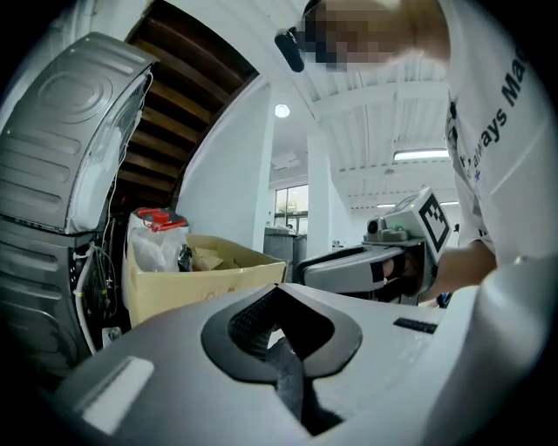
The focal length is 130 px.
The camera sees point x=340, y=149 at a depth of 213.6 centimetres.
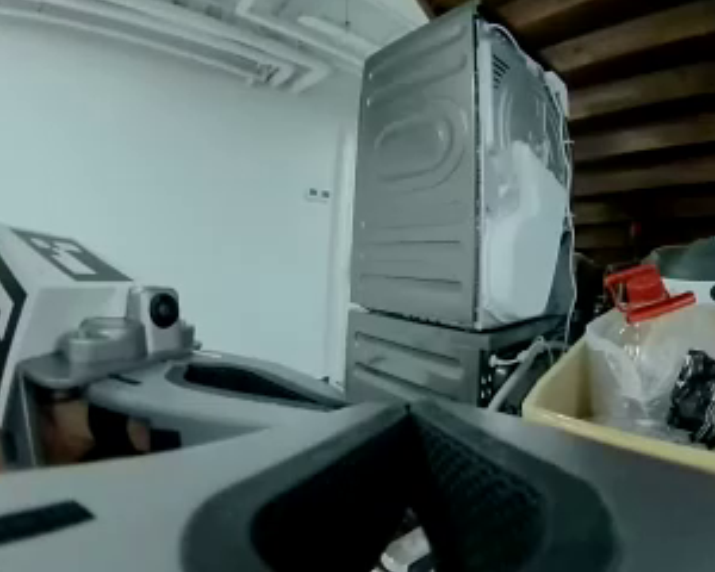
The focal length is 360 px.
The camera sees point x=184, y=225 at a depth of 220.0 centimetres.
